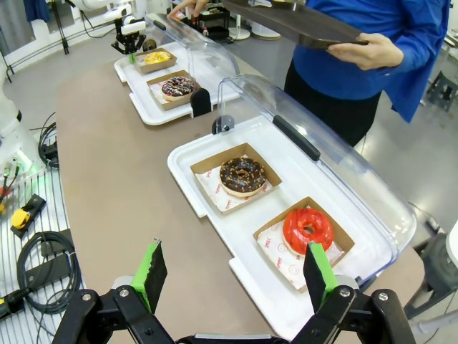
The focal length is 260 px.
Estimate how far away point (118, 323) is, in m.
0.091
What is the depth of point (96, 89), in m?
0.775
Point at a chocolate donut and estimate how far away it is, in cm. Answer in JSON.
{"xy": [242, 175], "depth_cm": 51.3}
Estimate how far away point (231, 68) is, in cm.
66.6
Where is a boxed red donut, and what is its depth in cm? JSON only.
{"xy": [287, 261], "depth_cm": 43.3}
